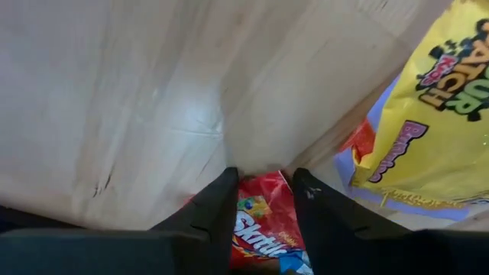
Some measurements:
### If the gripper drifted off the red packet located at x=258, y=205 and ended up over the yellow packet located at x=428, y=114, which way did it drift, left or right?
Right

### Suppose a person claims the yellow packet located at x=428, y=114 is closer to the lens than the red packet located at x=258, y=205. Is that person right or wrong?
Right

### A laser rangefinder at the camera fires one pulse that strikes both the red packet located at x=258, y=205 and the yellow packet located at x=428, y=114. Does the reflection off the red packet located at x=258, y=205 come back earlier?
No

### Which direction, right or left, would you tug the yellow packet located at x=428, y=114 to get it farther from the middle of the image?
Right

